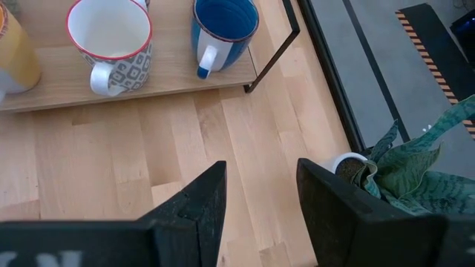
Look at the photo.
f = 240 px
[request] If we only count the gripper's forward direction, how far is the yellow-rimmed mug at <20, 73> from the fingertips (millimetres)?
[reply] 182
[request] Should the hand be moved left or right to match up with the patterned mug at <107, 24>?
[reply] left
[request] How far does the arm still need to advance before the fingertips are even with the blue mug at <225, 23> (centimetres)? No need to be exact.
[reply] 29
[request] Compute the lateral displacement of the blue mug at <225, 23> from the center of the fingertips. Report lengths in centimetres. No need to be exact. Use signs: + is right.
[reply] -3
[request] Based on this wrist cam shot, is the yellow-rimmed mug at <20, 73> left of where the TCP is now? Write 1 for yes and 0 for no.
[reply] 1
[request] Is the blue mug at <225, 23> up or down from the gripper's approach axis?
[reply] up
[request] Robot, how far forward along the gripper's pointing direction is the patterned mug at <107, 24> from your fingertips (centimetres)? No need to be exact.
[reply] 20
